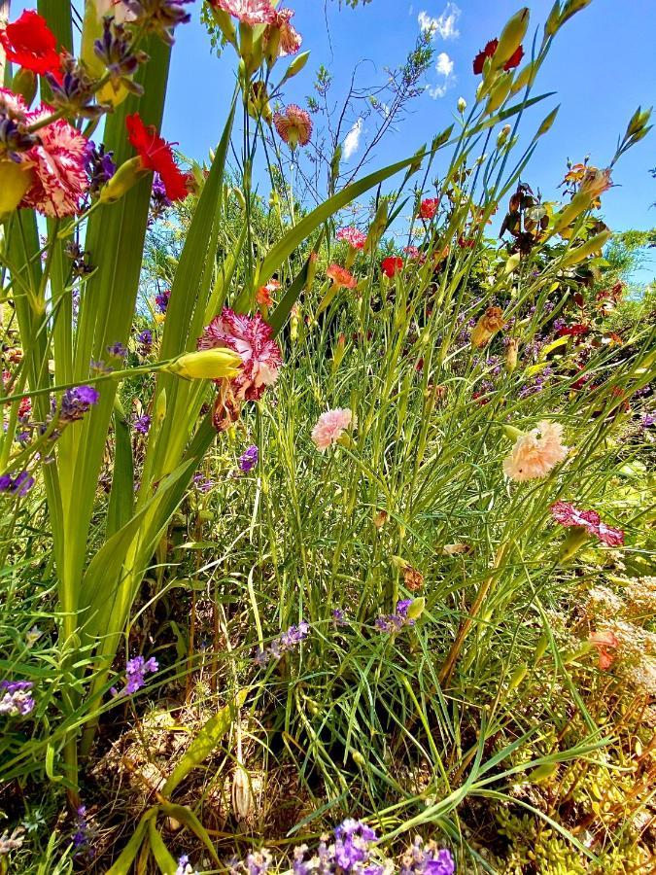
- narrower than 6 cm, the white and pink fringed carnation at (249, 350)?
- Yes
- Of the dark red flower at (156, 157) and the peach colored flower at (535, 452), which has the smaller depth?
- The dark red flower is closer.
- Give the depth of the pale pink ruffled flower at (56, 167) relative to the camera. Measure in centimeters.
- I'd estimate 19.5 cm.
